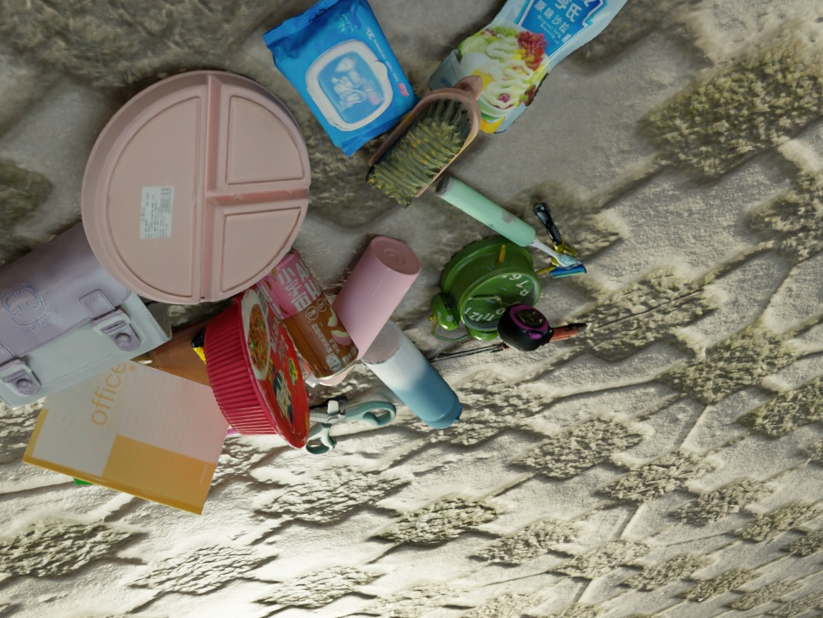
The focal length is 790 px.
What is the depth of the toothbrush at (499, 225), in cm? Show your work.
Edges: (438, 182), (574, 265)
Real span across the view ≈ 18.2 cm
Span in the image = √((574 - 438)² + (265 - 182)²) = 159 px
Distance = focal length · real span / span in the image = 790 · 18.2 / 159 = 90.4 cm
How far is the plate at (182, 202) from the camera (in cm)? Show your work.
Edges: (196, 71), (196, 304)
Real span across the view ≈ 21.7 cm
Span in the image = 304 - 71 = 233 px
Distance = focal length · real span / span in the image = 790 · 21.7 / 233 = 73.6 cm
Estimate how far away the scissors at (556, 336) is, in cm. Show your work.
Edges: (431, 362), (586, 326)
Real span across the view ≈ 21.0 cm
Span in the image = √((586 - 431)² + (362 - 326)²) = 159 px
Distance = focal length · real span / span in the image = 790 · 21.0 / 159 = 104.3 cm
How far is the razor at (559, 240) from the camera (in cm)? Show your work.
Edges: (535, 204), (578, 275)
Real span across the view ≈ 9.9 cm
Span in the image = √((578 - 535)² + (275 - 204)²) = 83 px
Distance = focal length · real span / span in the image = 790 · 9.9 / 83 = 94.2 cm
